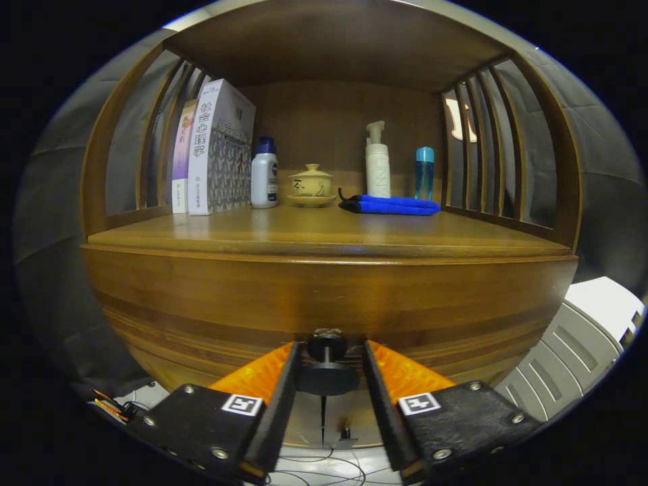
**Roughly how much farther back than the folded blue cloth at 390,204 is the blue bottle at 424,173?**
The blue bottle at 424,173 is farther by 5.1 centimetres.

**Depth-wise, which is further back, the pump bottle at 377,162 or the point at 394,279?**
The pump bottle at 377,162 is the farther one.

**Please tell me whether the point at 514,311 or the lidded cup at 311,185 is farther from the camera.**
That's the lidded cup at 311,185.

**Tell me how far into the scene the white bottle at 264,174 sits, measured from the camera.**
It's 31.8 centimetres away.

**Is the point at 238,357 at a shallower depth than the point at 312,175?**
Yes

**Tell me how far into the scene the brown wooden drawer at 324,297 sits, measured from the camera.**
Around 13.4 centimetres.

